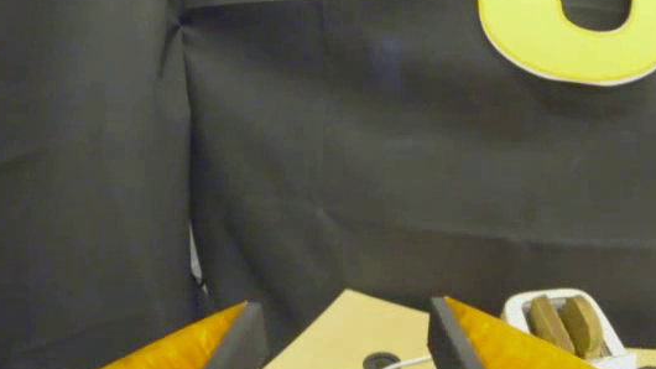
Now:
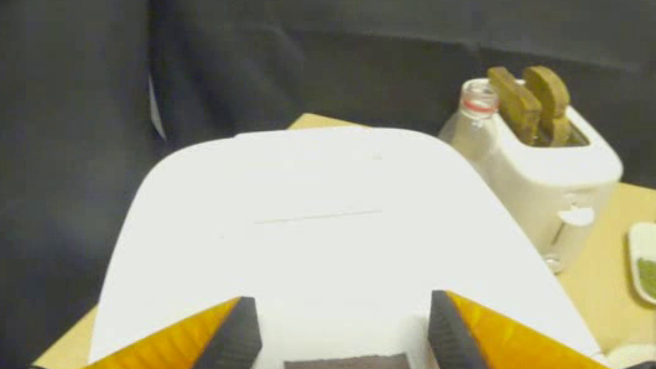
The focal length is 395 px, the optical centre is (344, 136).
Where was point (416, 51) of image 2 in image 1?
[464, 242]
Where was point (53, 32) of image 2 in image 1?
[89, 195]
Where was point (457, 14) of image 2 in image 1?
[509, 206]
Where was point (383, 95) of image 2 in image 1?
[427, 282]
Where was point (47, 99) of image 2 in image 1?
[85, 258]
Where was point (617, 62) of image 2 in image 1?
out of view
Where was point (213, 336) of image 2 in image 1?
on the gripper
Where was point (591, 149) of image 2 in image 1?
out of view
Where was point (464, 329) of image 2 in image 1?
on the gripper
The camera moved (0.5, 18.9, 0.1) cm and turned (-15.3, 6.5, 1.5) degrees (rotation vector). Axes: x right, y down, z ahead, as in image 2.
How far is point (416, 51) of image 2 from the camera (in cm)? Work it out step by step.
In image 1: (464, 242)
Lens distortion: too large to triangulate
Depth ≈ 65.4 cm
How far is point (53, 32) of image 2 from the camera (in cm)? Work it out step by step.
In image 1: (89, 195)
Lens distortion: too large to triangulate
Depth ≈ 54.8 cm
